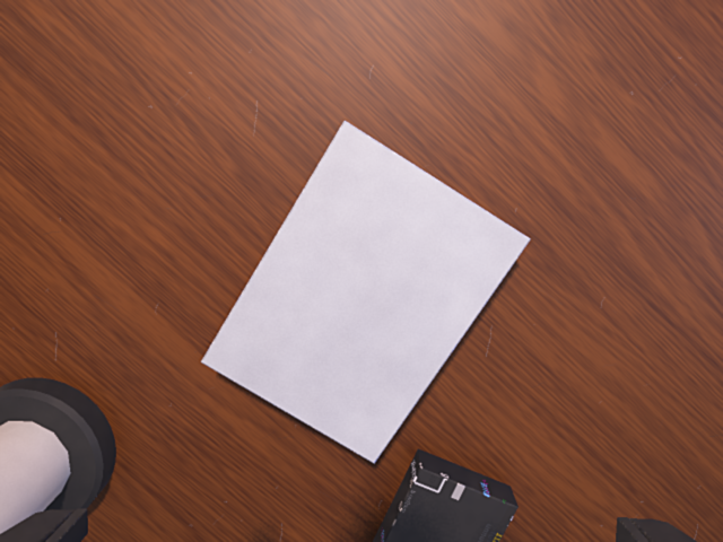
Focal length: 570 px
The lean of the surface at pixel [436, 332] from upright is 90°.
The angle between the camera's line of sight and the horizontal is 78°.
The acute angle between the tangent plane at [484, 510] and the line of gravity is 90°.
